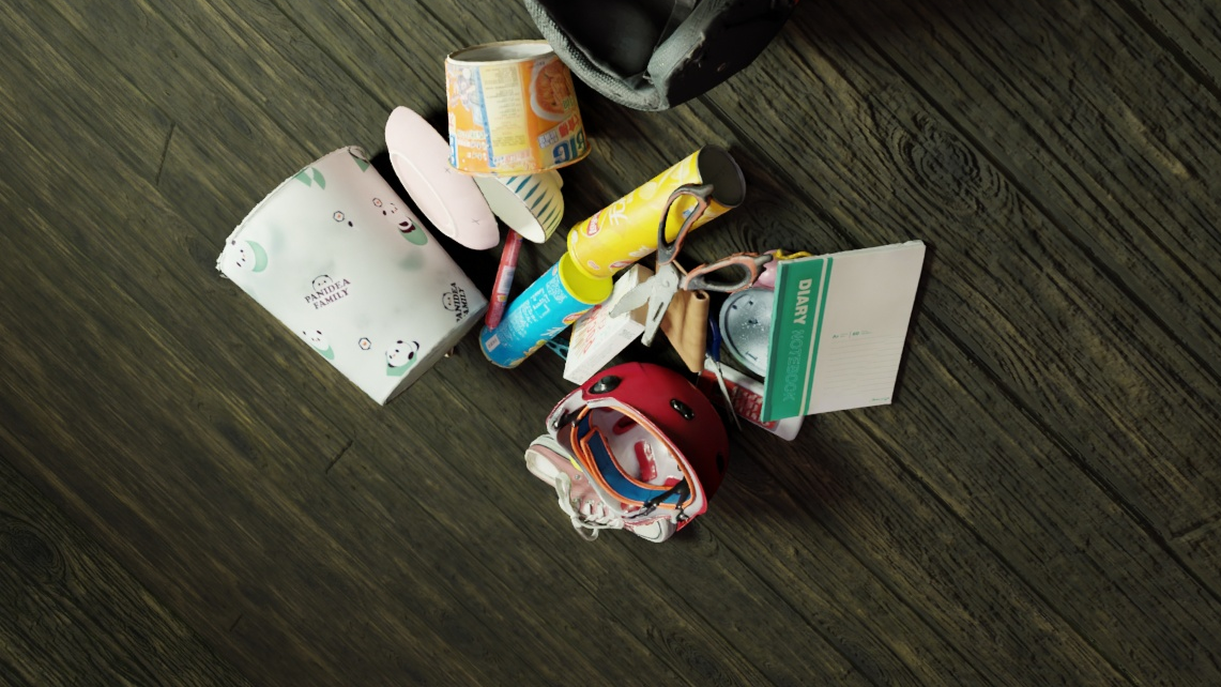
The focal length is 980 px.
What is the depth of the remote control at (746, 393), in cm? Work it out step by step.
Edge pixels: (701, 375), (801, 426)
Physical size across the line of sight ≈ 13.3 cm
Apparent size = √((801 − 701)² + (426 − 375)²) = 112 px
Distance = focal length × physical size ÷ apparent size = 980 × 13.3 ÷ 112 = 116.4 cm
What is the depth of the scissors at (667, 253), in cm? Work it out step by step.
Edge pixels: (644, 345), (757, 256)
Physical size across the line of sight ≈ 14.7 cm
Apparent size = √((757 − 644)² + (345 − 256)²) = 144 px
Distance = focal length × physical size ÷ apparent size = 980 × 14.7 ÷ 144 = 100.0 cm
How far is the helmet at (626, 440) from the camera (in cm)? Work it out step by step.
Edge pixels: (581, 385), (701, 514)
Physical size across the line of sight ≈ 21.0 cm
Apparent size = √((701 − 581)² + (514 − 385)²) = 176 px
Distance = focal length × physical size ÷ apparent size = 980 × 21.0 ÷ 176 = 116.9 cm
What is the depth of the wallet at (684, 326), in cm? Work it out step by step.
Edge pixels: (699, 291), (693, 373)
Physical size across the line of sight ≈ 9.2 cm
Apparent size = √((699 − 693)² + (373 − 291)²) = 82 px
Distance = focal length × physical size ÷ apparent size = 980 × 9.2 ÷ 82 = 110.0 cm
